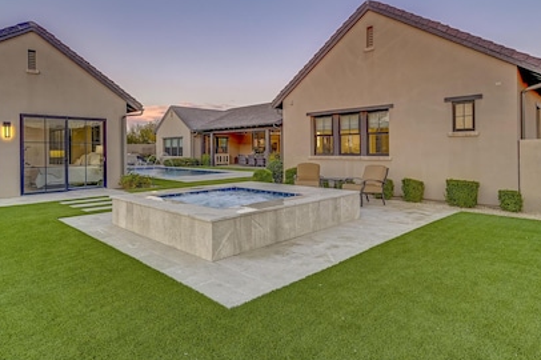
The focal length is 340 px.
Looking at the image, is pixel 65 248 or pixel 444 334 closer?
pixel 444 334

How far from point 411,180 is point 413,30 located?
4885 mm

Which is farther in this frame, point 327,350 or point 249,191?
point 249,191

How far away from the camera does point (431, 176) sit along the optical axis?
10.9m

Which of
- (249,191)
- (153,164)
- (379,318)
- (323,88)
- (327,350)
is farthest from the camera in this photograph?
(153,164)

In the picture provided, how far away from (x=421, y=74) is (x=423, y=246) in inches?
266

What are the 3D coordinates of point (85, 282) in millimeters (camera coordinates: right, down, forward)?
(-2458, 1331, 4584)

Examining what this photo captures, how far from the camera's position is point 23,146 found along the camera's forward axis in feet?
39.8

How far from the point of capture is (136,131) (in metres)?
47.3

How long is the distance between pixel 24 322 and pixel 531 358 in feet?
15.4

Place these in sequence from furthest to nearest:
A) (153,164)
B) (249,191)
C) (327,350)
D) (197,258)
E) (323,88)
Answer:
(153,164), (323,88), (249,191), (197,258), (327,350)

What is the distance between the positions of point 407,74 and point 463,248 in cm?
691

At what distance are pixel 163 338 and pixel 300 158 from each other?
11.7 meters

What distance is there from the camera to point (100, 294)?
422 cm

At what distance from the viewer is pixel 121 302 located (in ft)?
13.1

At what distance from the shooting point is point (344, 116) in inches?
512

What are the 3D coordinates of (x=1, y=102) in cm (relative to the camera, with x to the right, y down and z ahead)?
(-952, -280, 1153)

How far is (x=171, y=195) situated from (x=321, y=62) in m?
8.34

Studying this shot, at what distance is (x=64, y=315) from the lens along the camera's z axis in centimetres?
369

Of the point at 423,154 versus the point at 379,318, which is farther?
the point at 423,154

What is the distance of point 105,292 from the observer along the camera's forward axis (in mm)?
4254

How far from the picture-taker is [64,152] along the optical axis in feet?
43.4

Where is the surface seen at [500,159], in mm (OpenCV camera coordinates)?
(6363, -625, 9548)
